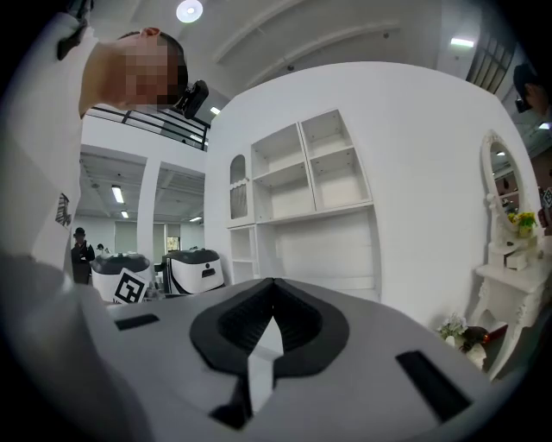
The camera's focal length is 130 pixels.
the camera and the surface at (x=335, y=245) more than 10 in apart?
(1) No
(2) Yes
-> (2)
the camera and the surface at (x=155, y=244) more than 88 in apart?
(1) Yes
(2) No
-> (1)
the camera and the surface at (x=161, y=173) more than 30 in apart?
(1) Yes
(2) No
-> (1)
the camera and the surface at (x=332, y=280) more than 80 in apart?
(1) No
(2) Yes
-> (1)
the camera and the surface at (x=376, y=182) more than 20 in apart?
(1) No
(2) Yes
-> (2)
the camera and the surface at (x=185, y=163) more than 200 in apart?
(1) No
(2) Yes
-> (1)
The surface at (x=376, y=182) and the surface at (x=185, y=163): distance?
(1) 135 in
(2) 68 in
(3) 96 in
-> (3)
Camera distance of the surface at (x=335, y=228)?
(1) 17 in
(2) 33 in
(3) 9 in
(4) 5 in
-> (2)
